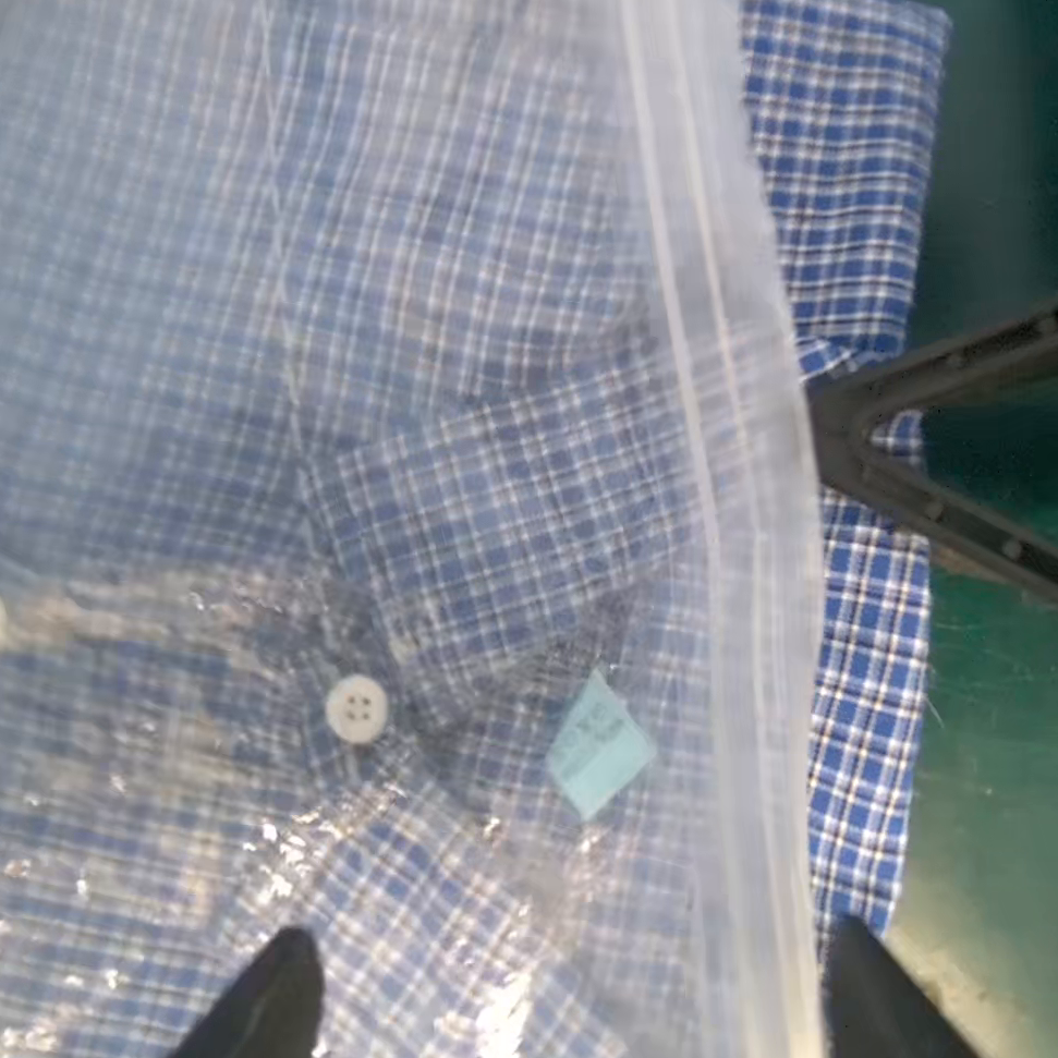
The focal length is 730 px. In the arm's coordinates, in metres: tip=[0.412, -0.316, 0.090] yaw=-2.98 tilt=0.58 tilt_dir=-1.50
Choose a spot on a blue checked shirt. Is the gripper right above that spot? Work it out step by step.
Blue checked shirt: pixel (836, 95)
Going straight down, the gripper lands at: (554, 753)
Gap right in the picture ~ 0.065 m
Gap up in the picture ~ 0.139 m
Picture right, in the arm's axes = (cos(yaw), sin(yaw)) = (cos(-2.98), sin(-2.98)) = (-0.987, -0.161)
Picture up, in the arm's axes = (-sin(yaw), cos(yaw)) = (0.161, -0.987)
Move = gap right * picture right + gap up * picture up = 0.065 * (-0.987, -0.161) + 0.139 * (0.161, -0.987) = (-0.042, -0.148) m
Target = tip + move = (0.412, -0.316) + (-0.042, -0.148) = (0.370, -0.464) m
Distance to move = sqrt((-0.042)**2 + (-0.148)**2) = 0.154 m
Lined up (within 0.02 m)? 0.154 >= 0.02, so no
